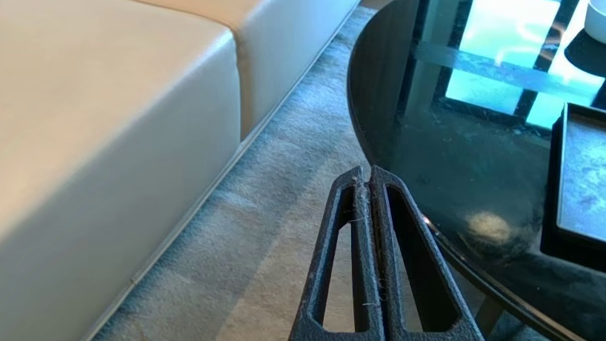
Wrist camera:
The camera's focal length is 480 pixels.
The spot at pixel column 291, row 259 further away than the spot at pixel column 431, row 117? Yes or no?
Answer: Yes
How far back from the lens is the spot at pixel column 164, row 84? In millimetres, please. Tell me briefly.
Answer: Looks like 704 mm.
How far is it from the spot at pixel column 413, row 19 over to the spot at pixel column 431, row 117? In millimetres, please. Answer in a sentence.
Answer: They're about 282 mm apart.
